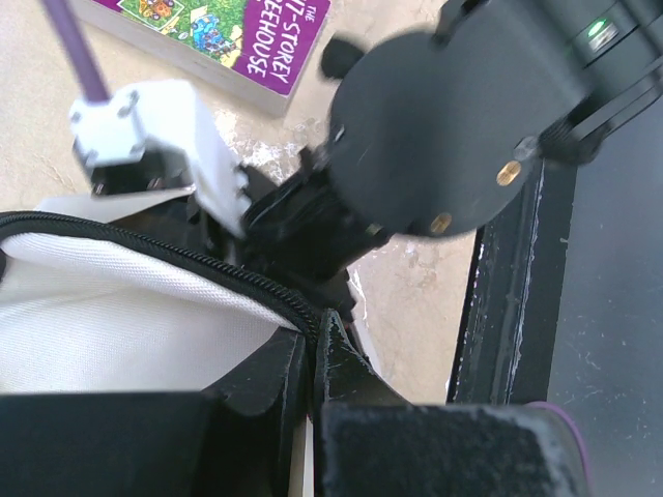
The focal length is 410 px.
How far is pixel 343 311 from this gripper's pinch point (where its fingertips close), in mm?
69

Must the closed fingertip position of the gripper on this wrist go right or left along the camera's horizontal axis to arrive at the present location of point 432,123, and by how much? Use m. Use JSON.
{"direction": "right", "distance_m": 0.032}

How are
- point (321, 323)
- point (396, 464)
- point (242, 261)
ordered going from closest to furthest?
1. point (396, 464)
2. point (321, 323)
3. point (242, 261)

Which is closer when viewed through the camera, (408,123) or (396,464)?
(396,464)

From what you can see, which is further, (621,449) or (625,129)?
(625,129)

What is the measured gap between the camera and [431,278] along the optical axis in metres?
0.414

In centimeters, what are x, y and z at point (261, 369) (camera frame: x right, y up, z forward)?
(-1.7, -2.6, 8.9)

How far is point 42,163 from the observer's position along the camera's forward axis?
1.054 feet

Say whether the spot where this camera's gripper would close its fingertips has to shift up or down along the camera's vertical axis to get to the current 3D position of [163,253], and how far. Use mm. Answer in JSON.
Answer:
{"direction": "up", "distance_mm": 24}

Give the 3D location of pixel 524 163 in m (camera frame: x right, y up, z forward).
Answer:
(0.047, 0.022, 0.101)

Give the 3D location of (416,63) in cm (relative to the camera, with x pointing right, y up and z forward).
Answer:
(2.0, 4.7, 10.1)

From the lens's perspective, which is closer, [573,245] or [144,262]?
[144,262]

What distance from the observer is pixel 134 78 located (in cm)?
35.3

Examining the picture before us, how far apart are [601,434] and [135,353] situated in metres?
0.488

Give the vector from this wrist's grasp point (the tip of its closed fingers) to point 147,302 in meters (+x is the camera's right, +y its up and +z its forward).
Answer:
(-0.077, 0.002, 0.031)

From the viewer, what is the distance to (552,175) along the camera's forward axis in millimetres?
475

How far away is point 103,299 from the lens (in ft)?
0.607

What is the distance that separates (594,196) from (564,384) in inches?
9.07

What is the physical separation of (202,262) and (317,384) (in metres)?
0.071

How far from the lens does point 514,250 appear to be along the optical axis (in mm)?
445

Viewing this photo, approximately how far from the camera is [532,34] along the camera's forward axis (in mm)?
94

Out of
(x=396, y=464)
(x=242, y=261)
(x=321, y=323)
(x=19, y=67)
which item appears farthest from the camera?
(x=19, y=67)

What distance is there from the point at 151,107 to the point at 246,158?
0.226 m

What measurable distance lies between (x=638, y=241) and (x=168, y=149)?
1.853ft

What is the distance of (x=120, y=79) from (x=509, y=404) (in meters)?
0.481

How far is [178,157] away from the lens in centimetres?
14.8

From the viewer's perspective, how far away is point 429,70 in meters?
0.100
